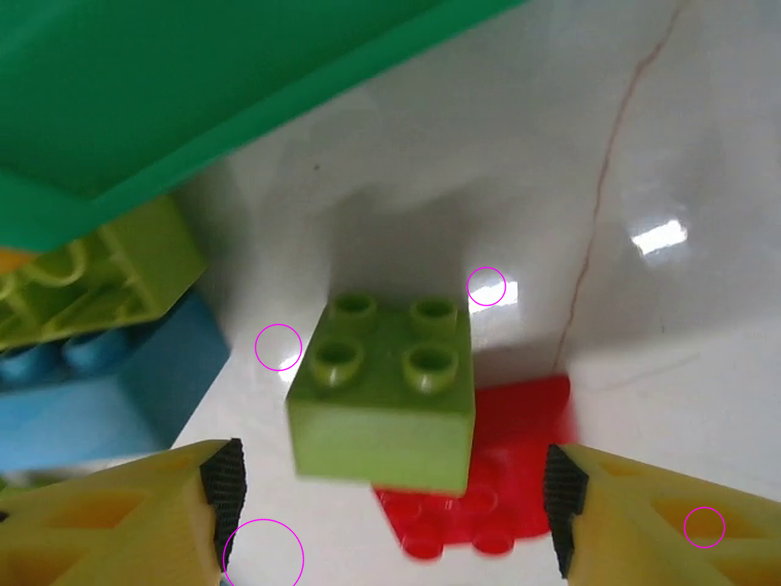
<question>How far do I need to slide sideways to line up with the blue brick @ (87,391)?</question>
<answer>Laterally, the blue brick @ (87,391) lies away from the gripper tips by 0.054 m left.</answer>
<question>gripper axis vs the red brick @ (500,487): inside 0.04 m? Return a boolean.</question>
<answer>true</answer>
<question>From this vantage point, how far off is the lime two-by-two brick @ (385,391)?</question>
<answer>The lime two-by-two brick @ (385,391) sits 0.080 m from the camera.</answer>
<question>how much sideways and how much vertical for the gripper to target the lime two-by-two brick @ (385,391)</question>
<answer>The horizontal and vertical correction to target the lime two-by-two brick @ (385,391) is 0.002 m left and 0.022 m up.</answer>
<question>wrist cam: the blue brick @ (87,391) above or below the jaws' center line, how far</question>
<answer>The up/down move of the end effector in its own frame that lines it up with the blue brick @ (87,391) is 0.019 m up.</answer>
